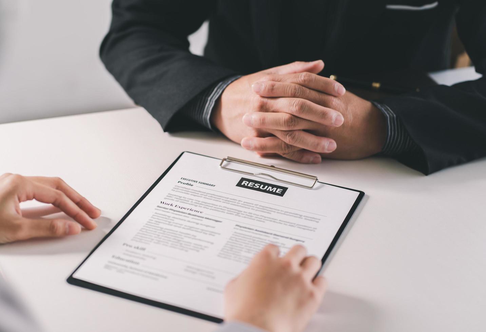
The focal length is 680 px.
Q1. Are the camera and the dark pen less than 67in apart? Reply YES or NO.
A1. YES.

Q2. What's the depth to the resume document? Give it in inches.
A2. 28.9in.

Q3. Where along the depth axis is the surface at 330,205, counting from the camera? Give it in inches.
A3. 30.8in.

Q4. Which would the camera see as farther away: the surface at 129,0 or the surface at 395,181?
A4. The surface at 129,0.

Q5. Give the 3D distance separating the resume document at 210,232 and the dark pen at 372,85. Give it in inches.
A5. 15.5in.

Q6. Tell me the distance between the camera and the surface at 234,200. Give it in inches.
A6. 30.8in.

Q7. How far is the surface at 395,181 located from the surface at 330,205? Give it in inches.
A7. 4.3in.

